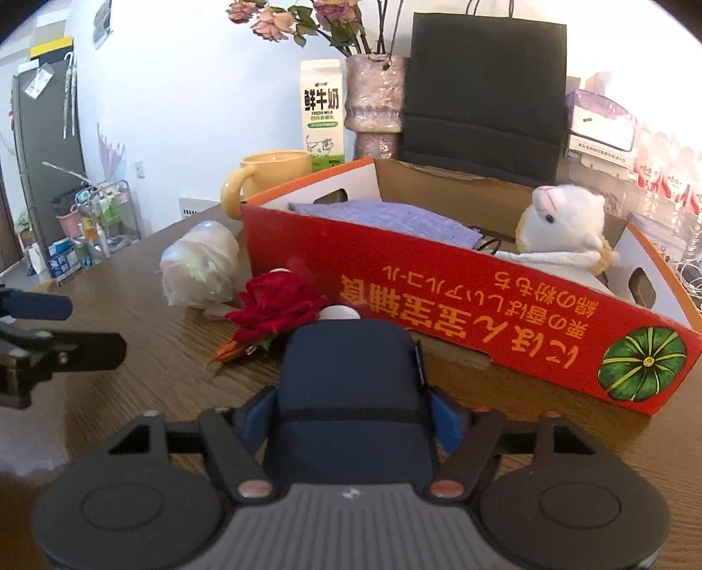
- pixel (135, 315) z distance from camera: 23 centimetres
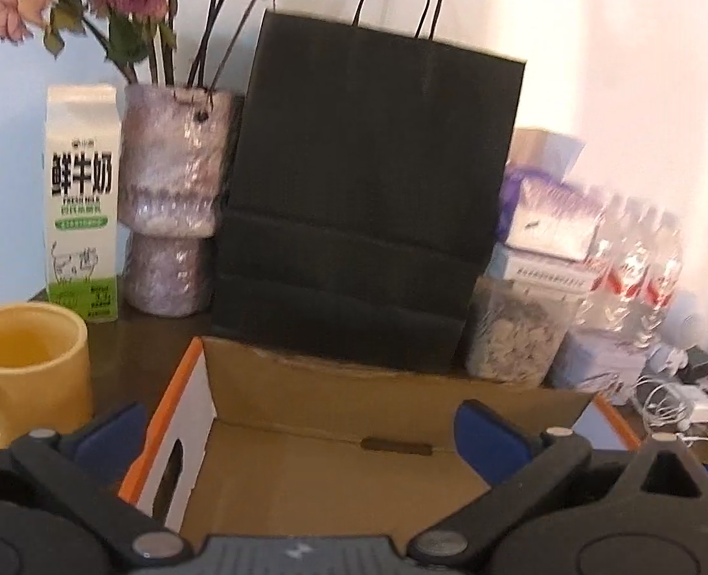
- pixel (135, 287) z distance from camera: 49 centimetres
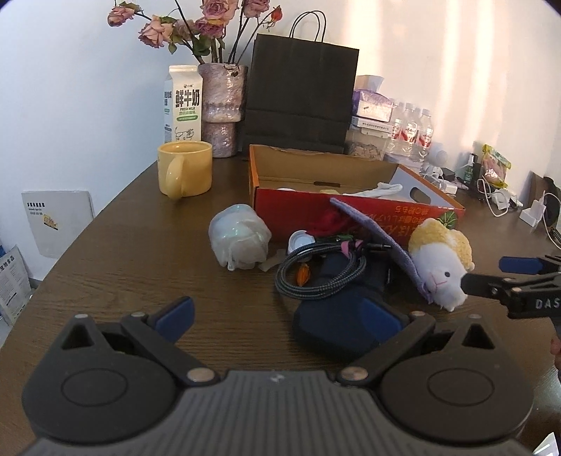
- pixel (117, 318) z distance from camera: 19 centimetres
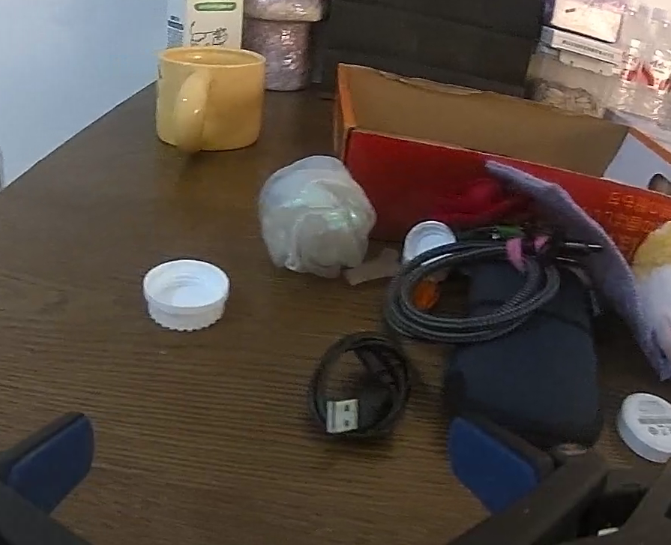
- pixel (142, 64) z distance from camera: 78 centimetres
